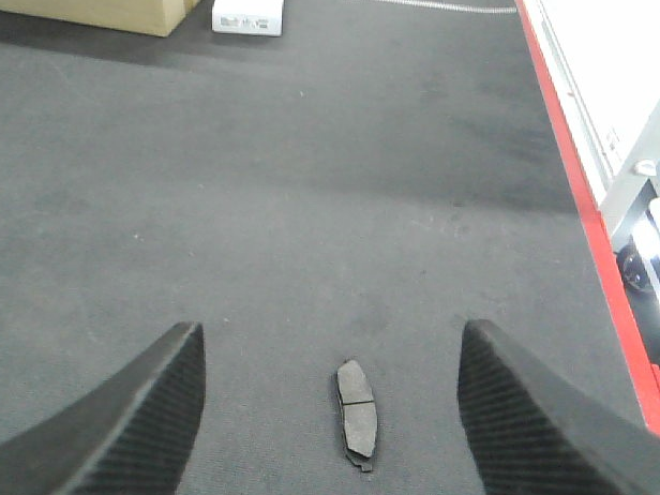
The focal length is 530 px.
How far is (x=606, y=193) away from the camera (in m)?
0.77

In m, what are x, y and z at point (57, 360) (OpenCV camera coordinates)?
(-0.279, 0.116, 0.554)

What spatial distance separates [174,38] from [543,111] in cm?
72.1

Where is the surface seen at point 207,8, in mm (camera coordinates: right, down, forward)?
(-267, -522, 1141)

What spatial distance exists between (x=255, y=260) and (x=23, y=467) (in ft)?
1.96

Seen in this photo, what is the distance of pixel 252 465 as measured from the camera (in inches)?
19.49

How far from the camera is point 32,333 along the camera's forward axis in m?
0.57

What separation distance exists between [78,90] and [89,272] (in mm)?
418

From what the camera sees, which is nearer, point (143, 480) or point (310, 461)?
point (143, 480)

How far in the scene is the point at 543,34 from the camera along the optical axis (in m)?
1.18

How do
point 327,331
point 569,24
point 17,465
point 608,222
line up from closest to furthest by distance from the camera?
1. point 17,465
2. point 327,331
3. point 608,222
4. point 569,24

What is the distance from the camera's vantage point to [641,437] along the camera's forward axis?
74 mm

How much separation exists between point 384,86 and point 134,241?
54.8 cm

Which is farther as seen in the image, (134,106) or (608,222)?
(134,106)

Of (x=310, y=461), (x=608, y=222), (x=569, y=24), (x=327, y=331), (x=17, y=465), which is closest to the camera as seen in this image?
(x=17, y=465)

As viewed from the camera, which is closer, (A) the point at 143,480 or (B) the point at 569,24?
(A) the point at 143,480

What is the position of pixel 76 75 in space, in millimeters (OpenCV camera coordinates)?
(-442, -301, 923)

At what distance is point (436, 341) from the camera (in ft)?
1.97

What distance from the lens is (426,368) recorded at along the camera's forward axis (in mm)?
576

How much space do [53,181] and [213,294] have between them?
0.31m

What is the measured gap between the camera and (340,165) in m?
0.81

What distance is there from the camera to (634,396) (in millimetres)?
568

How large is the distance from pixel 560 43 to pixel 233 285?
882 mm
